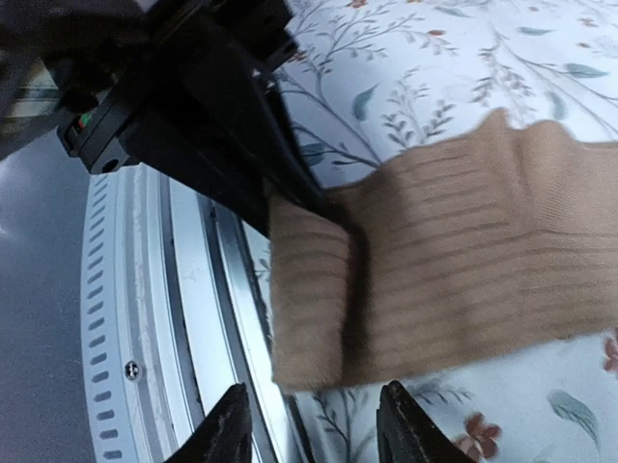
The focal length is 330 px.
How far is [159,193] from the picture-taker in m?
0.19

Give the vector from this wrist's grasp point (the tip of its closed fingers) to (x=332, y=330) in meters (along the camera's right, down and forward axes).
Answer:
(0.005, -0.022, 0.002)

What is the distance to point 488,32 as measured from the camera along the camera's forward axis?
16.2 cm

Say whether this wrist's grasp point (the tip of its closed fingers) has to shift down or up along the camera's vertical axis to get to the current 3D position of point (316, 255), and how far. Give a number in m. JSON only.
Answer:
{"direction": "up", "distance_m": 0.044}

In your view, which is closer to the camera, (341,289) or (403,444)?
(403,444)

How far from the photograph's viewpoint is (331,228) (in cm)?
11.1

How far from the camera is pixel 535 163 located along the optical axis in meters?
0.11

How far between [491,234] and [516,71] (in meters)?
0.10

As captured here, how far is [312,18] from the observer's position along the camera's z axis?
229 mm

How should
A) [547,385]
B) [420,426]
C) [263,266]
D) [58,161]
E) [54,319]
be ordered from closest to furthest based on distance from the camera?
[420,426] < [547,385] < [263,266] < [54,319] < [58,161]

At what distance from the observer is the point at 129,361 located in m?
0.14

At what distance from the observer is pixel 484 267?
0.11 m

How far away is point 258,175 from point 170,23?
6.3 centimetres

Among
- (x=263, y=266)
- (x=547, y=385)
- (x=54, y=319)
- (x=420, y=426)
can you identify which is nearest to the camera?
(x=420, y=426)

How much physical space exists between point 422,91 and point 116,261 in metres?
0.20

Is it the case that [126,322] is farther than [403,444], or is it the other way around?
[126,322]

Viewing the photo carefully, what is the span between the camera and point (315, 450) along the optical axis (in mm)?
103

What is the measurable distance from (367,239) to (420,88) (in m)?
0.09

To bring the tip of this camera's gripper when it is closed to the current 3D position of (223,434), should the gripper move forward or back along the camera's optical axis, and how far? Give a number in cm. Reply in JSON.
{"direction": "back", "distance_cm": 2.7}

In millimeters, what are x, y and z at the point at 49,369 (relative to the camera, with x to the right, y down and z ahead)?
(-183, 99, 166)

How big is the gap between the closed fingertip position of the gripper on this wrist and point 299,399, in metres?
0.03

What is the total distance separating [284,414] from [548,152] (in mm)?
151

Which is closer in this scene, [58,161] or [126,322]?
[126,322]

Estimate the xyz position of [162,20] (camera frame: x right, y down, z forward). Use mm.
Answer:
(-48, -68, 85)

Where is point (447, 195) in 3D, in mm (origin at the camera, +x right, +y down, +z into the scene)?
(54, -14, 123)

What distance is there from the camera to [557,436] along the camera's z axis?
7.5 cm

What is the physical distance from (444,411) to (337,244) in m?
0.07
